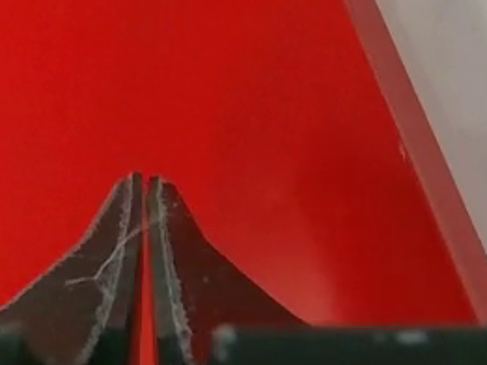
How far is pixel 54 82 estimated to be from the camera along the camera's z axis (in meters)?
0.224

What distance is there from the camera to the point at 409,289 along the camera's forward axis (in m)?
0.175

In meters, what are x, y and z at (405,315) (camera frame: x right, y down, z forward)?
(0.036, 0.029, 0.175)

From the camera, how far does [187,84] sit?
0.667 feet

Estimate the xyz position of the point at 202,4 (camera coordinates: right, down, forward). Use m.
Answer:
(-0.012, -0.051, 0.203)

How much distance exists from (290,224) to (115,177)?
0.182 ft

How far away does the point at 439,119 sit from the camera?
244 millimetres

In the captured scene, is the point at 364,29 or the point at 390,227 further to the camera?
the point at 364,29

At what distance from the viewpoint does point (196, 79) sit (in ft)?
0.664

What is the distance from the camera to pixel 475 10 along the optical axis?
0.242 m

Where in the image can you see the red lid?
(120, 58)

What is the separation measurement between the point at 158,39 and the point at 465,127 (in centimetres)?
10.3

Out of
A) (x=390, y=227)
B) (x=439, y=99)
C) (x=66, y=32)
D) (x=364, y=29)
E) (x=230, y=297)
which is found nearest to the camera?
(x=230, y=297)

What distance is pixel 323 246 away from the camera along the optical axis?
183 mm

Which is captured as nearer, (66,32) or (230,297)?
(230,297)

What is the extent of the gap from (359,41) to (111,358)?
0.444 feet

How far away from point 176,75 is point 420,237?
7.9 cm

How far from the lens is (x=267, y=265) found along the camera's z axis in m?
0.189
